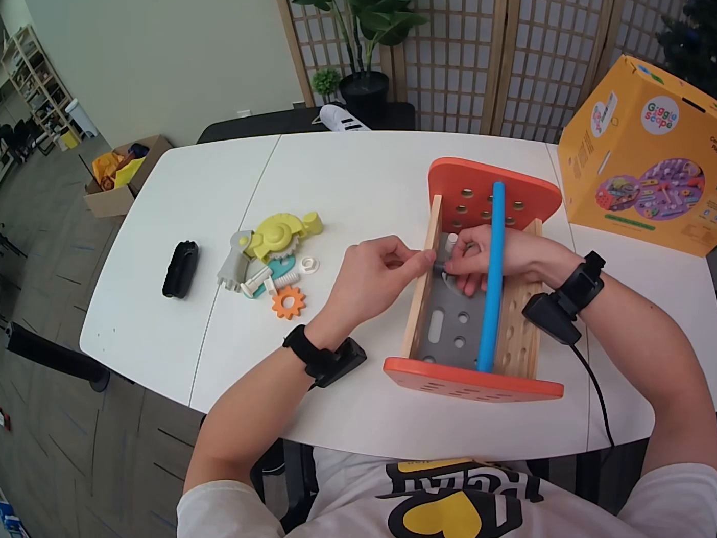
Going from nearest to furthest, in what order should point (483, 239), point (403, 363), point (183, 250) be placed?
1. point (403, 363)
2. point (483, 239)
3. point (183, 250)

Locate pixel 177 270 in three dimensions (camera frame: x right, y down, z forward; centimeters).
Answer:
(-34.7, 0.8, 52.8)

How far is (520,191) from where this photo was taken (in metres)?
0.346

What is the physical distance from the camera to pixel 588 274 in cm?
25.4

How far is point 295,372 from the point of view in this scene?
0.318 m

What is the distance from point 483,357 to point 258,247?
1.254ft

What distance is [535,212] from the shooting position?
1.196ft

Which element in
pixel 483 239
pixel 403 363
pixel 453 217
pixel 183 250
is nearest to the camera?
pixel 403 363

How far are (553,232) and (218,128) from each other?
1.481 m

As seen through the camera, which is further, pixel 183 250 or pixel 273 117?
pixel 273 117

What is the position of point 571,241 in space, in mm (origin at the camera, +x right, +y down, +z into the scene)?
(368, -44, 452)

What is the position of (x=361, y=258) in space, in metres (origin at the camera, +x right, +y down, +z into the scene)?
(0.003, -0.012, 0.339)

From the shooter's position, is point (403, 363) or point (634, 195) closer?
point (403, 363)

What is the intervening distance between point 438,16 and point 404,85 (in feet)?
1.124

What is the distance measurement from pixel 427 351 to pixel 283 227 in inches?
11.54

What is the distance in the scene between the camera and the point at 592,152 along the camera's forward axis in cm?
36.4

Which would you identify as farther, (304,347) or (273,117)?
(273,117)

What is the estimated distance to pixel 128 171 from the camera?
1.420 metres

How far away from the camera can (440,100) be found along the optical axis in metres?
1.122

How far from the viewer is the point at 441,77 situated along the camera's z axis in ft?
3.360

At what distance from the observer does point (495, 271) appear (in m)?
0.293

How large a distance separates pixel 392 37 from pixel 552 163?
723mm

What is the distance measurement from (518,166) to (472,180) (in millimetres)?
275
